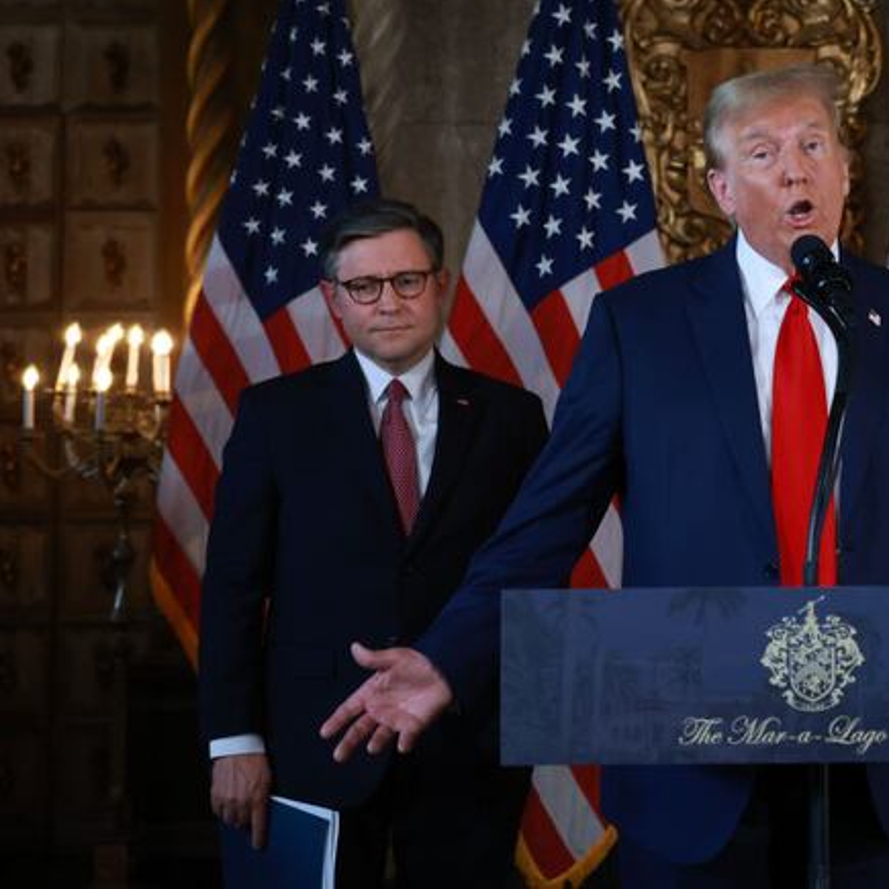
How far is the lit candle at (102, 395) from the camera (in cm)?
619.1
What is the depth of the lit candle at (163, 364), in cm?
645.7
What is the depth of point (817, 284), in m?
2.641
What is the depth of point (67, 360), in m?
6.273
